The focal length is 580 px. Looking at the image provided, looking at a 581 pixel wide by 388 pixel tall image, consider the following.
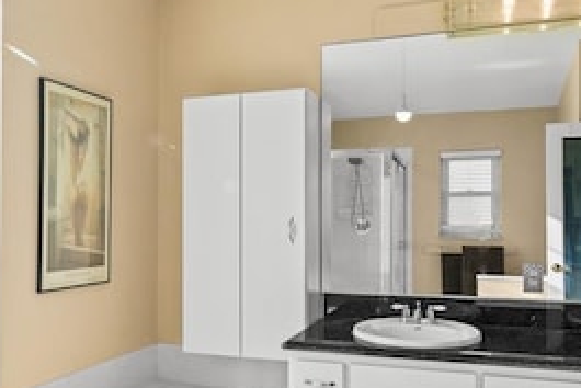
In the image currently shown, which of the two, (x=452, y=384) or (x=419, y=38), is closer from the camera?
(x=452, y=384)

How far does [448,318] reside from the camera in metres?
2.49

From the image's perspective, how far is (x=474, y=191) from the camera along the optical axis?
246cm

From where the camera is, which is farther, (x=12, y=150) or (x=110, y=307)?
(x=110, y=307)

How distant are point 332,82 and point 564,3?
1.04m

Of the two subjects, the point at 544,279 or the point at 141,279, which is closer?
the point at 544,279

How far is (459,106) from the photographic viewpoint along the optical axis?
8.22ft

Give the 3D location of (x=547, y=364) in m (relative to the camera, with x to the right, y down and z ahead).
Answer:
(0.85, 0.57, 1.85)

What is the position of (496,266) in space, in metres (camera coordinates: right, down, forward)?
(0.89, 0.31, 2.42)

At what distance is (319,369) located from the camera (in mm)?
2137

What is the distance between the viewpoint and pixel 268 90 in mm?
2868

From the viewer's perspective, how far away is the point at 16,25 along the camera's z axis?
228 cm

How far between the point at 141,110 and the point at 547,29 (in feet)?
6.38

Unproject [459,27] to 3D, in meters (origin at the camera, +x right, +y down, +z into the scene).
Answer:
(0.75, -0.73, 2.55)

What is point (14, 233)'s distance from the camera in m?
2.25

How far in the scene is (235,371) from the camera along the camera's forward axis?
113 inches

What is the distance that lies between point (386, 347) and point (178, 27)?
2.01 m

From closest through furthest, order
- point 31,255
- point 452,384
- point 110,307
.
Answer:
point 452,384 < point 31,255 < point 110,307

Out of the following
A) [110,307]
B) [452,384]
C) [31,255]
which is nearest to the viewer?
[452,384]

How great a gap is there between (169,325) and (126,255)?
47cm

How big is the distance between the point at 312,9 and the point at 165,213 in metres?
1.29

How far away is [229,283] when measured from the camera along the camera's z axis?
2668 mm

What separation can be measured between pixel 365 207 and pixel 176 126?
1.11 metres
